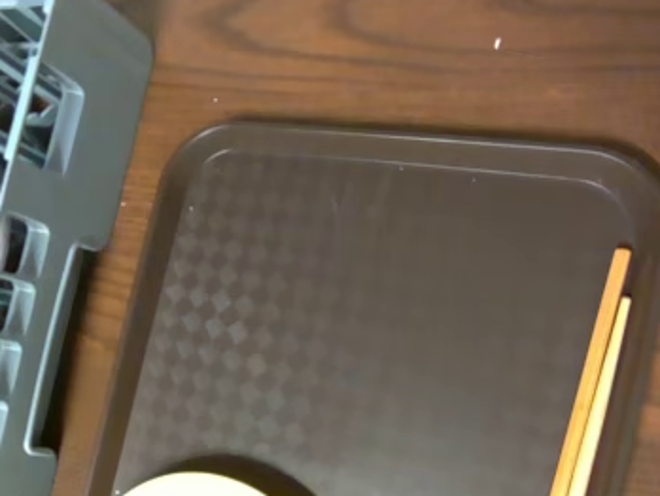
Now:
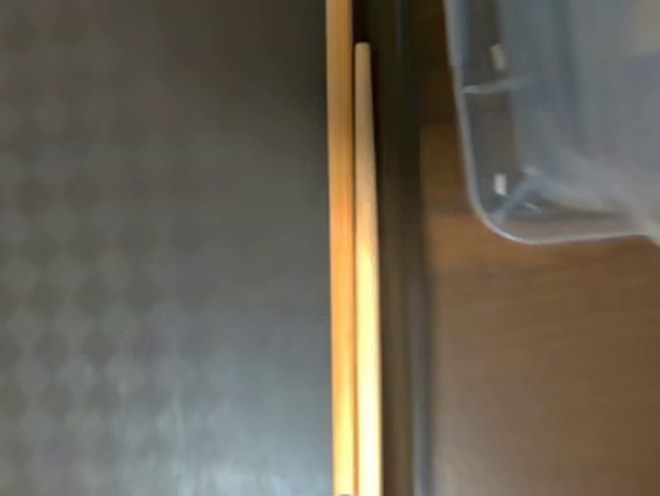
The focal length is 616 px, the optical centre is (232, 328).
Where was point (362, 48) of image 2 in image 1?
[625, 300]
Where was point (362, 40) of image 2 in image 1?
[627, 295]
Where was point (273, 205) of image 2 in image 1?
[544, 369]
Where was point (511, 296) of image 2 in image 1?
out of view
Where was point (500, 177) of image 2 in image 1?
out of view
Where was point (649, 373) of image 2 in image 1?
out of view
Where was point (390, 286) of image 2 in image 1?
[607, 438]
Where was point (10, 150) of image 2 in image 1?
[390, 292]
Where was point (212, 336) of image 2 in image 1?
[481, 432]
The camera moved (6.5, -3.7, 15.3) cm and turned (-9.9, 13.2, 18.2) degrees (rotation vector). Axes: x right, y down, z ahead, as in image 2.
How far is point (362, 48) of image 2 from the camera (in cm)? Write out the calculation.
Same point in image 1: (625, 300)
Lens distortion: small
Corrected for the turn = (625, 300) rotated by (9.9, -13.2, -18.2) degrees = (419, 109)
Shift in y = 109 - 48 = 61 px
Pixels from centre = 109 - 328 = -219 px
Depth = (focal length · move down - pixels from centre · move ahead) / shift = (616 · (-3.7) - (-219) · 15.3) / 61 = (-2279.2 - (-3350.7)) / 61 = 1071.5 / 61 = 17.6 cm
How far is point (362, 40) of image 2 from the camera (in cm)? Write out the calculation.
Same point in image 1: (627, 295)
Lens distortion: small
Corrected for the turn = (627, 295) rotated by (9.9, -13.2, -18.2) degrees = (419, 103)
Shift in y = 103 - 40 = 63 px
Pixels from centre = 103 - 328 = -225 px
Depth = (focal length · move down - pixels from centre · move ahead) / shift = (616 · (-3.7) - (-225) · 15.3) / 63 = (-2279.2 - (-3442.5)) / 63 = 1163.3 / 63 = 18.5 cm
